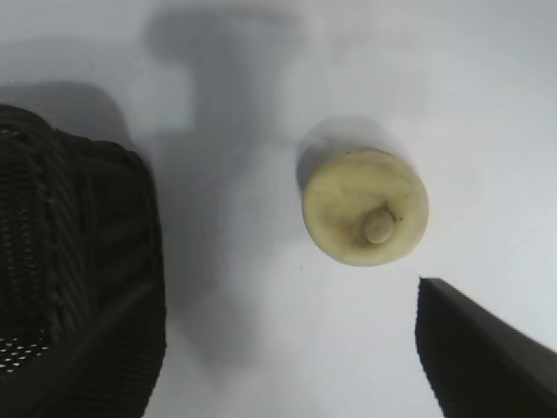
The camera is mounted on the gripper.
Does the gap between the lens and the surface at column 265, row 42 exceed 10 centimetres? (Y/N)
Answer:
Y
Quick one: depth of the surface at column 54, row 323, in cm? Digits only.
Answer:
19.1
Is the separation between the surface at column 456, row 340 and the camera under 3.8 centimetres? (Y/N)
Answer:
N
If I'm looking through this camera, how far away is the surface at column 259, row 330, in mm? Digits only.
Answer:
284
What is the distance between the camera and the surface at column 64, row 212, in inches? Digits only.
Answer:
7.4
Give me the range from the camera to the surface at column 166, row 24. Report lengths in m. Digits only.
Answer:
0.294
